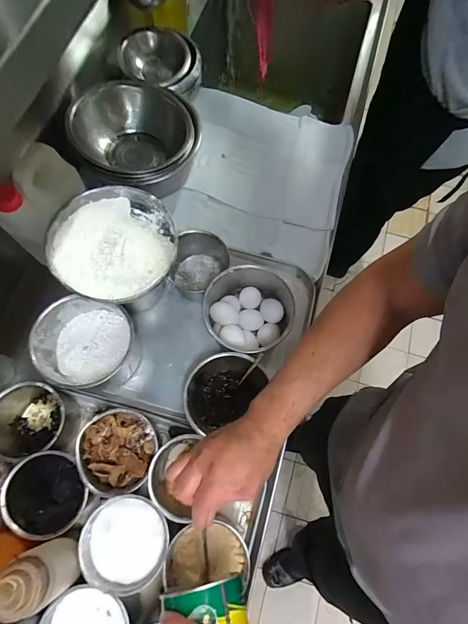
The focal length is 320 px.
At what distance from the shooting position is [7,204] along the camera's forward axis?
510 mm

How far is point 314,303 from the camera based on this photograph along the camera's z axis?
689 millimetres

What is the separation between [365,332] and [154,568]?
1.396ft

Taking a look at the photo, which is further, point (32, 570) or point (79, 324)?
point (79, 324)

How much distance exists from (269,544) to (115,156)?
1.383 meters

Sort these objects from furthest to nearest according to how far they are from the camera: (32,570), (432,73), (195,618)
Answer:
(432,73), (32,570), (195,618)

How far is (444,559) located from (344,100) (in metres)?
1.754

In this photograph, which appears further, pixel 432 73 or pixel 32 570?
pixel 432 73

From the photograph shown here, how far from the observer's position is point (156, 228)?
59.3 cm

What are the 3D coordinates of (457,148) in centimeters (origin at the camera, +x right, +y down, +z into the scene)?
(54.1, -39.3, 79.0)

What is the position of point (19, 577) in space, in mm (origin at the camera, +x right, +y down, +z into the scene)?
(-237, 294, 345)

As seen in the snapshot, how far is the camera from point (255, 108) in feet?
2.756

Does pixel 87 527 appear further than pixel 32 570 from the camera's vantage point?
Yes

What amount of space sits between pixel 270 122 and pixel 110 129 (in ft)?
1.220

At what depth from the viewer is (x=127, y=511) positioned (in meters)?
0.454

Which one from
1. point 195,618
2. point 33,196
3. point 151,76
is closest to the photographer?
point 195,618

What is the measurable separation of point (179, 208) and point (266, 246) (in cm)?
20.4

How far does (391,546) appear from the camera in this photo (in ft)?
0.898

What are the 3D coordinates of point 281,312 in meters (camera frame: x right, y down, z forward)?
(0.091, 0.002, 0.600)

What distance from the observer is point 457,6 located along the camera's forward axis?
0.554m

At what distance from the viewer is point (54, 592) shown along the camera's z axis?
15.71 inches

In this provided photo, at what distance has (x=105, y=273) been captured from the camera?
55.4cm

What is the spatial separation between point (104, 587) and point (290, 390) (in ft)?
1.203
